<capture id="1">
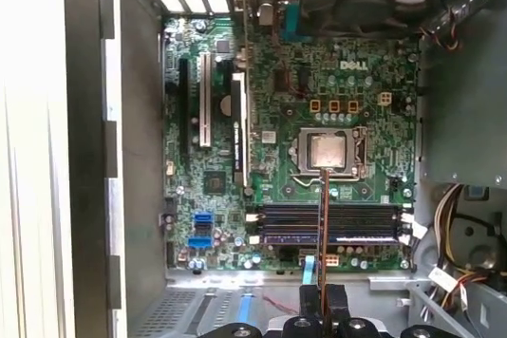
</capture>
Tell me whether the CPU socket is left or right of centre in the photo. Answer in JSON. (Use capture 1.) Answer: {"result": "right"}
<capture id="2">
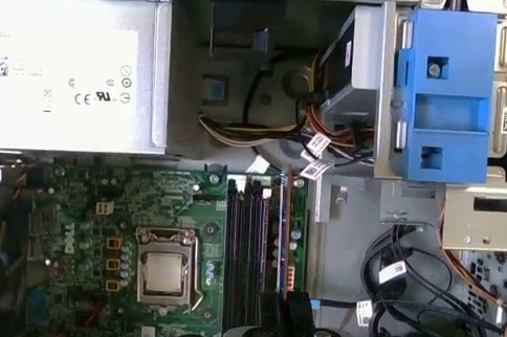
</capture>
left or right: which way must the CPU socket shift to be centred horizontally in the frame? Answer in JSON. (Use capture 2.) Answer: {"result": "right"}
